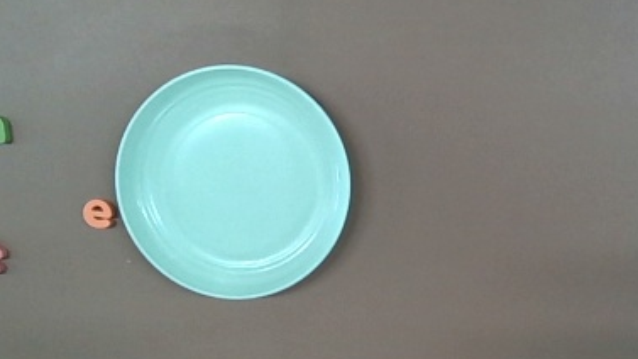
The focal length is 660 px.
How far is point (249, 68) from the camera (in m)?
0.535
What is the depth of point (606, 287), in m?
0.595
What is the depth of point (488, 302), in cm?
59.7
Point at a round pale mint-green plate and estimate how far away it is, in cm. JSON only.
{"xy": [232, 176], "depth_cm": 57.3}
